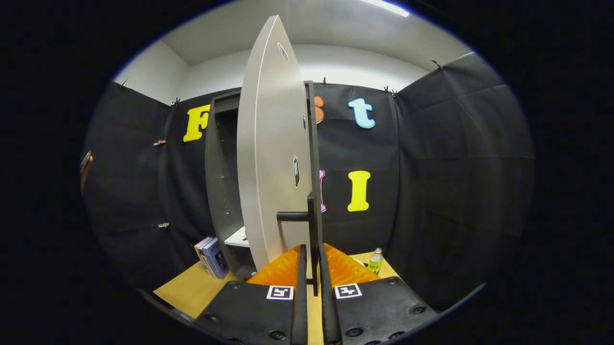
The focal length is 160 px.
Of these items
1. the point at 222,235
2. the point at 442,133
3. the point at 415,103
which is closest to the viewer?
the point at 222,235

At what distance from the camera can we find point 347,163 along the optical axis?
0.972 metres

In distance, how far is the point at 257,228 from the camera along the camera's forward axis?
0.112 meters

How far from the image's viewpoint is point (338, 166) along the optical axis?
0.968 m

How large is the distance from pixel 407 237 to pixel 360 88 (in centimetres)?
129.3

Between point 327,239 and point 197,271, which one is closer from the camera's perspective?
point 197,271

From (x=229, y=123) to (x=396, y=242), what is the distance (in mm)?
1363

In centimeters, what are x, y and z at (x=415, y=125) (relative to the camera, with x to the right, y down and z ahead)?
(68.4, -40.2, 81.8)

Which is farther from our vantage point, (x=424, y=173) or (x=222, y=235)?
(x=424, y=173)

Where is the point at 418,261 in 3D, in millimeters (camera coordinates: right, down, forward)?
(715, 637, 720)

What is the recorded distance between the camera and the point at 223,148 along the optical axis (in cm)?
53.6

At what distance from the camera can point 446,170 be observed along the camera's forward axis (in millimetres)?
608

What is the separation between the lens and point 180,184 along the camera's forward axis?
31.13 inches

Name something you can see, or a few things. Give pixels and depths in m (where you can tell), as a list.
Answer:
- black cloth wall (450, 158)
- wooden counter (189, 290)
- green-labelled bottle (375, 261): 0.553 m

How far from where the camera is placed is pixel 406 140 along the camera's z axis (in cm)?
93.1

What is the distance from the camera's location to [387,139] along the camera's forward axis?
3.216ft

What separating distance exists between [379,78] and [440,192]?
1.118 m

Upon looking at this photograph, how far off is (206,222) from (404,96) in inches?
66.93
